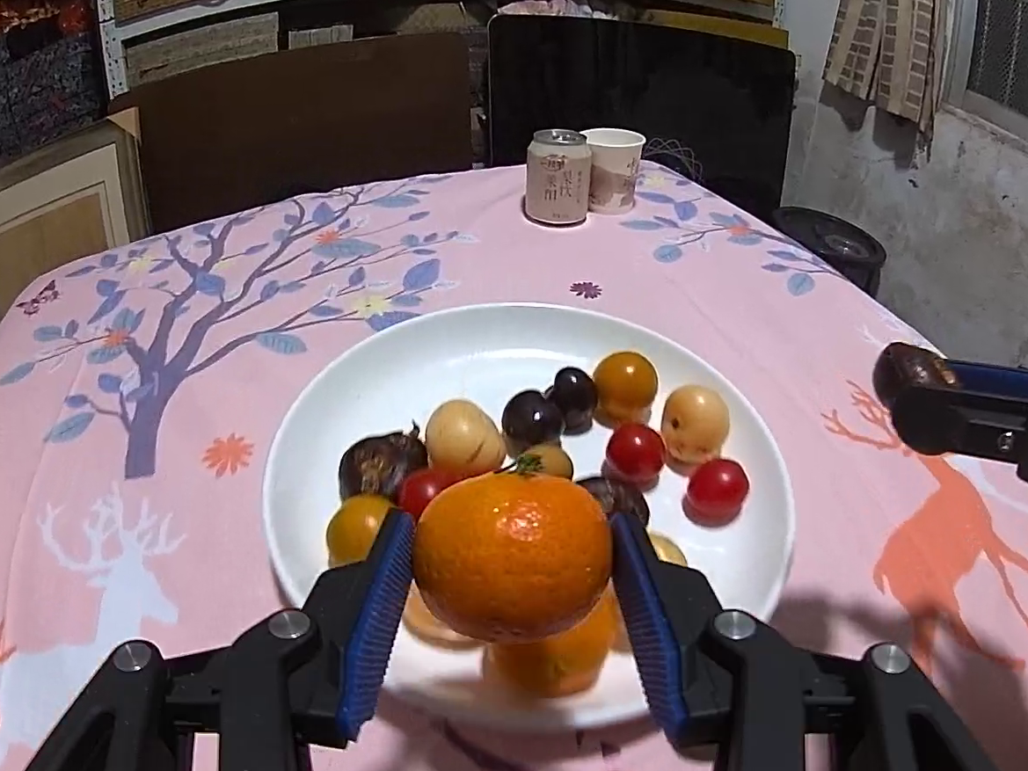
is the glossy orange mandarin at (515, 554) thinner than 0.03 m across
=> no
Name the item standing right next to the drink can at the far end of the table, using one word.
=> Cup
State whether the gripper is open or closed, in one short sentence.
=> The gripper is partly open, with its jaws closed around an orange fruit.
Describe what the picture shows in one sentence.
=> A gripper with blue-lined jaws holds an orange citrus fruit above a white plate of small, colourful fruits on a pink tablecloth decorated with trees and deer.
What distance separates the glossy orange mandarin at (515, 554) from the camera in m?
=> It's about 0.103 m away.
